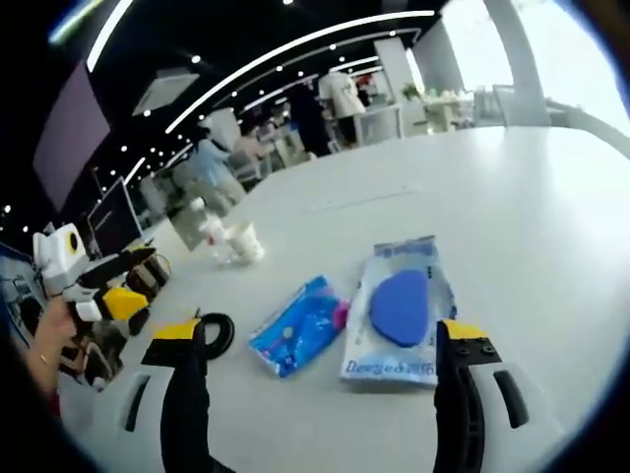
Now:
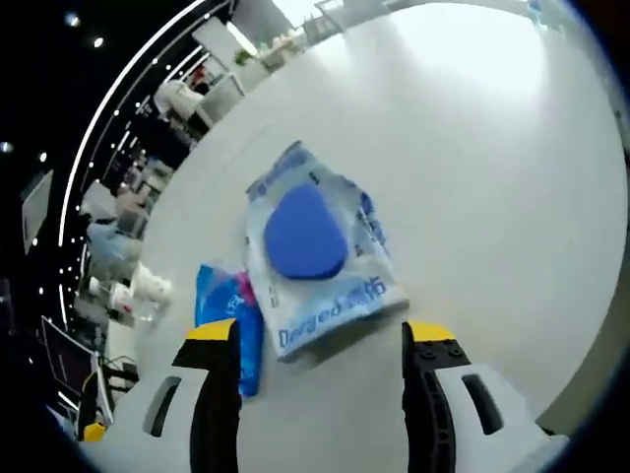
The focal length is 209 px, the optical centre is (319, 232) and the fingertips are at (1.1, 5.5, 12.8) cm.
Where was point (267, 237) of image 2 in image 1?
[375, 293]
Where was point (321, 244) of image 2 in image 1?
[409, 323]
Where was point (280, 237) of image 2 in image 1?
[385, 299]
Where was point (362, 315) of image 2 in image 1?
[413, 381]
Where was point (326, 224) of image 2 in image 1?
[420, 311]
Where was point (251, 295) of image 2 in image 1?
[342, 322]
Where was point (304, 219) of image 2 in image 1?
[408, 299]
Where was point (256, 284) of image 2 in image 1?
[351, 320]
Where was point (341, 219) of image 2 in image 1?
[431, 314]
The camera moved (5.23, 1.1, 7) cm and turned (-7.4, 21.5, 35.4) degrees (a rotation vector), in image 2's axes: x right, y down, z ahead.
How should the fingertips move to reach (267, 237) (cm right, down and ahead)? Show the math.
Same point in image 1: (375, 293)
Lens distortion: too large to triangulate
Depth by eye ≈ 20.2 cm
Right of the camera = (x - centre x) · depth / focal length = (267 - 319) · 20.2 / 209 = -5.0 cm
Down from the camera = (y - centre y) · depth / focal length = (237 - 232) · 20.2 / 209 = 0.5 cm
Offset = (right, down, depth) - fingertips = (-5.0, 0.5, 20.2) - (1.1, 5.5, 12.8) = (-6.1, -5.0, 7.4) cm
Between the fingers? no
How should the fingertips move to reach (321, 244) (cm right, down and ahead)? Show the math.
Same point in image 1: (409, 323)
Lens distortion: too large to triangulate
Depth by eye ≈ 16.8 cm
Right of the camera = (x - centre x) · depth / focal length = (321 - 319) · 16.8 / 209 = 0.2 cm
Down from the camera = (y - centre y) · depth / focal length = (244 - 232) · 16.8 / 209 = 1.0 cm
Offset = (right, down, depth) - fingertips = (0.2, 1.0, 16.8) - (1.1, 5.5, 12.8) = (-0.9, -4.5, 4.0) cm
Between the fingers? no
